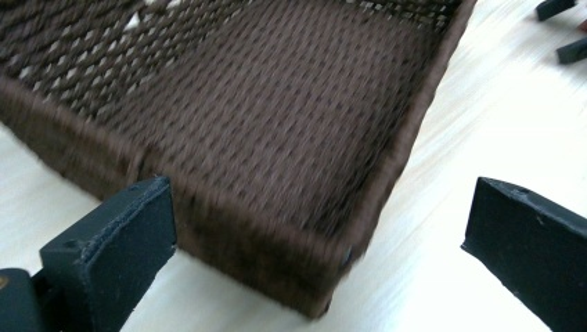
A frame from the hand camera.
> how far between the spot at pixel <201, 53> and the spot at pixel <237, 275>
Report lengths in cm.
26.5 centimeters
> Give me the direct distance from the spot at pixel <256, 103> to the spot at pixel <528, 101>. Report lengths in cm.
29.0 centimeters
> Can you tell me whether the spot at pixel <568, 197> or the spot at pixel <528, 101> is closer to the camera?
the spot at pixel <568, 197>
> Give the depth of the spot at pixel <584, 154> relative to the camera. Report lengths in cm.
28.0 centimeters
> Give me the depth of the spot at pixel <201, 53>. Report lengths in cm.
34.8 centimeters
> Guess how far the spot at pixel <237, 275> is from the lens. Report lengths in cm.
19.0 centimeters
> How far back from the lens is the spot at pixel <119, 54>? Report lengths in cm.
27.8 centimeters
